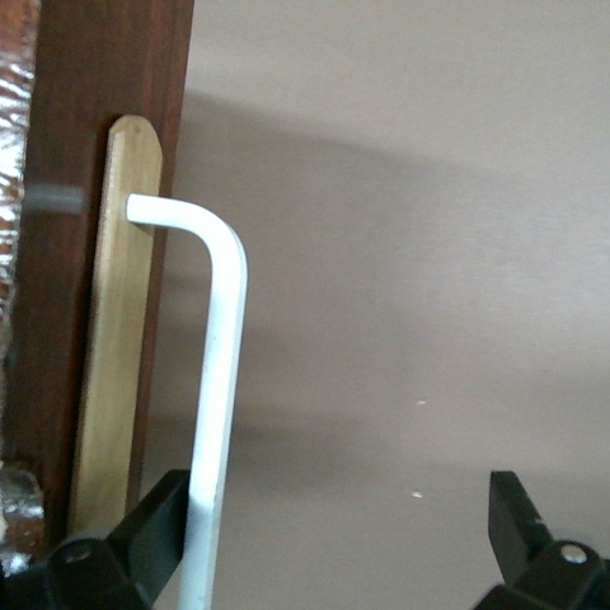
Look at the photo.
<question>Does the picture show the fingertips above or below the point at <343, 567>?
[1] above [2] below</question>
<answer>1</answer>
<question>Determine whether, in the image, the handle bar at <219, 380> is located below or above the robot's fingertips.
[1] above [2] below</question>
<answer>1</answer>
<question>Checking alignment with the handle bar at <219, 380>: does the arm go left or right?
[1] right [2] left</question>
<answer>2</answer>
